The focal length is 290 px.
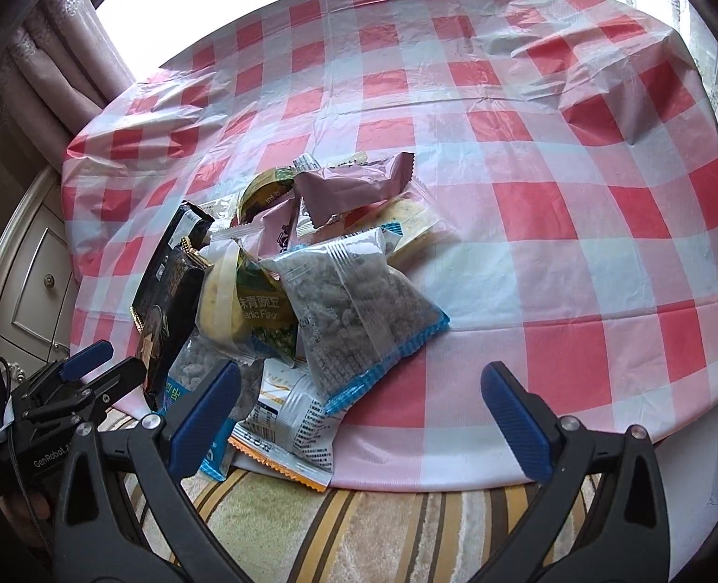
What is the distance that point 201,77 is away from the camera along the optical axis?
1.195ft

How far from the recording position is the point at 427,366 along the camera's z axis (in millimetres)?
147

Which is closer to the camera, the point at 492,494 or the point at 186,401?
the point at 186,401

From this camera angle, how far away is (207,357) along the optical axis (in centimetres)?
16.5

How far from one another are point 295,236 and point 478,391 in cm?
16.2

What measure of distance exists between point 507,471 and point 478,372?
0.188 feet

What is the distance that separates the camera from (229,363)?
104mm

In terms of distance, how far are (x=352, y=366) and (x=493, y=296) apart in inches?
3.57

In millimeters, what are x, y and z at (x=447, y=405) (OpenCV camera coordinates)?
(46, 59, 135)

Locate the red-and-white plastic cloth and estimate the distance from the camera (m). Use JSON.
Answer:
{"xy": [543, 176], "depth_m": 0.179}

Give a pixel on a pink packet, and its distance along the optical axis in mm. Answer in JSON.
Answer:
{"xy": [352, 182], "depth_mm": 168}

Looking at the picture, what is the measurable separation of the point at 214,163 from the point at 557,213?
38.4 centimetres

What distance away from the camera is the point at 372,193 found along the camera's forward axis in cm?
17.1

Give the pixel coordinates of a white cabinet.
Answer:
[37, 279]

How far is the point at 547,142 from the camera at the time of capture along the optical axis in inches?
7.59

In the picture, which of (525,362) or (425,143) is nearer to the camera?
(525,362)

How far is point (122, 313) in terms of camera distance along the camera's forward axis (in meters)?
0.24

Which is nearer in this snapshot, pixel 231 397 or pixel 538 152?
pixel 231 397

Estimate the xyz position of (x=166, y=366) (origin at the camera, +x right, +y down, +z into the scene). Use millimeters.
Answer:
(-143, 57, 171)

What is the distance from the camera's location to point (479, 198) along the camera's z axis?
0.608 ft
